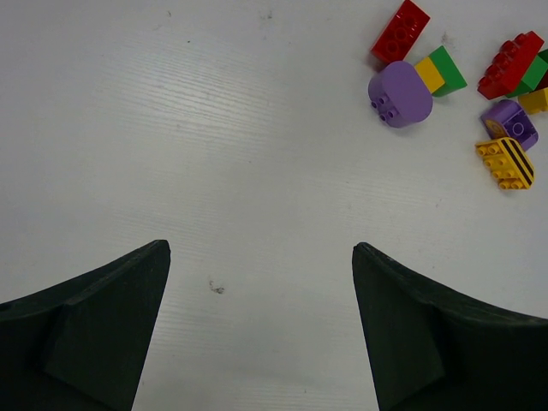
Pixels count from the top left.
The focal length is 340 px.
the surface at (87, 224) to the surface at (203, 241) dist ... 11 centimeters.
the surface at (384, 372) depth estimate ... 11 centimeters.
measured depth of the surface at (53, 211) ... 30 centimeters.
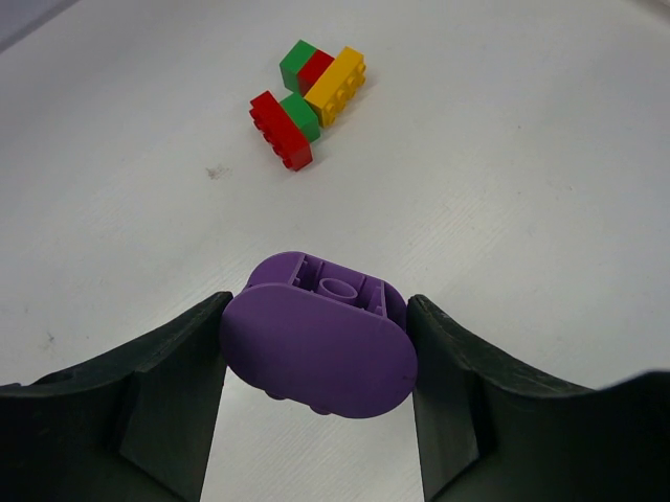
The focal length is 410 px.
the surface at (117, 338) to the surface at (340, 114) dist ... 27 centimeters.
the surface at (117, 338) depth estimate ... 33 centimeters.
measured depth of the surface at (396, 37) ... 39 centimeters.
